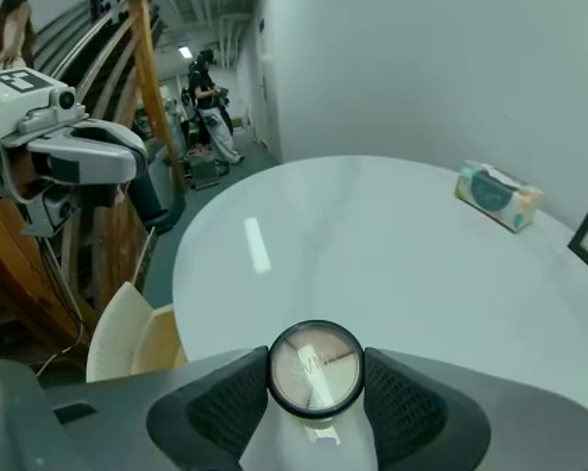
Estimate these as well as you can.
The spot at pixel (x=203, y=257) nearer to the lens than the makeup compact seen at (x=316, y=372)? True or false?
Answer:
false
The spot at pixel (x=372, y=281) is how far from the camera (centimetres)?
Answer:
18.3 centimetres
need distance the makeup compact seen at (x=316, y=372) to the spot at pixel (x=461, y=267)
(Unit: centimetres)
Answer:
19.3 centimetres
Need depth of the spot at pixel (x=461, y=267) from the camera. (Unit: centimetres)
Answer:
17.9 centimetres
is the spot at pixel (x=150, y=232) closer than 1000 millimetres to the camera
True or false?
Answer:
false
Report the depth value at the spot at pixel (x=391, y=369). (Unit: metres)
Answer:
0.065 metres
